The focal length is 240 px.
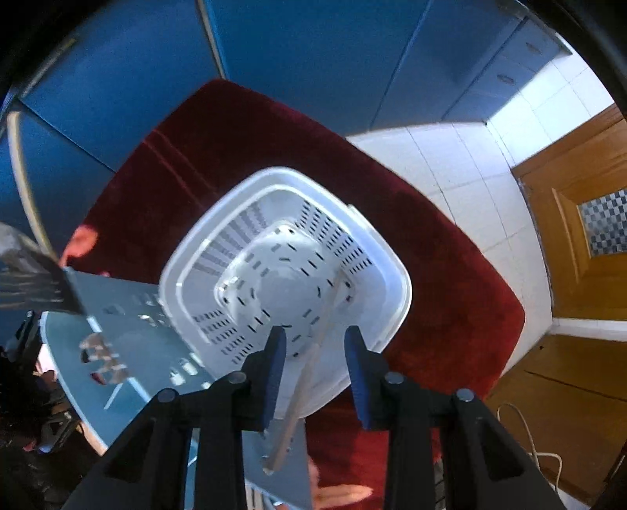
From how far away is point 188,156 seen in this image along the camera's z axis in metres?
0.225

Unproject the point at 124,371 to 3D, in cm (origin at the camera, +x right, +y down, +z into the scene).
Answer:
(-8.7, 4.5, 7.7)

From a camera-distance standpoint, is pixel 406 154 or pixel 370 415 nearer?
pixel 370 415

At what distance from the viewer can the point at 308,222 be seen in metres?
0.186

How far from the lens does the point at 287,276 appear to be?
0.218m

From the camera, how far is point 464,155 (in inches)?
34.29

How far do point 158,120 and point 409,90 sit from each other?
75.7cm

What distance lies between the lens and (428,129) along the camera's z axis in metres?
0.870

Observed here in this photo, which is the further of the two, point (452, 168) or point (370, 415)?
point (452, 168)

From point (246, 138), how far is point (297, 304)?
0.615 feet

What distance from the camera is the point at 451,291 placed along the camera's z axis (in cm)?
22.8

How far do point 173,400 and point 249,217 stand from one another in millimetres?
142

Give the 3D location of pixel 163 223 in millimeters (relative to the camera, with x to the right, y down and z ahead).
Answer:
(-161, -52, 217)

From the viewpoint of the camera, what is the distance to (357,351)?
0.099 metres

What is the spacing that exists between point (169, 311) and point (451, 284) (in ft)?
0.847

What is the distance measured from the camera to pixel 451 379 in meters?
0.220

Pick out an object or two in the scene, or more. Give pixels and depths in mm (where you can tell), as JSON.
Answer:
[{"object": "pale chopstick", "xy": [310, 365]}, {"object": "white slotted basket", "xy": [286, 271], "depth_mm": 218}]

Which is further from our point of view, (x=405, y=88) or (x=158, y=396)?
(x=405, y=88)
